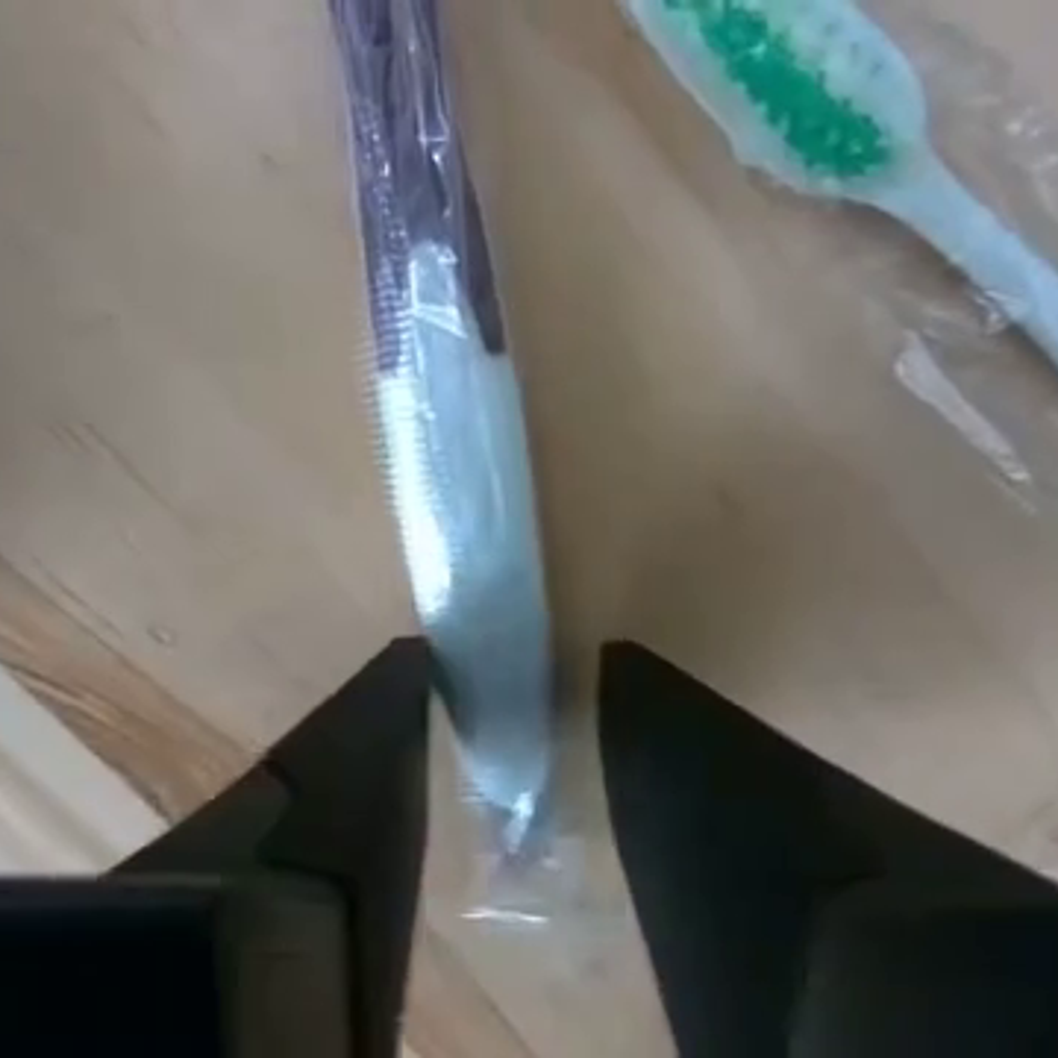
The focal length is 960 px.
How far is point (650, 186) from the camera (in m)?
0.094
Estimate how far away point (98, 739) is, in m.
0.117
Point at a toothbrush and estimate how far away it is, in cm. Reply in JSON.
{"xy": [442, 377], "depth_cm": 9.4}
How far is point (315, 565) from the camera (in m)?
0.108
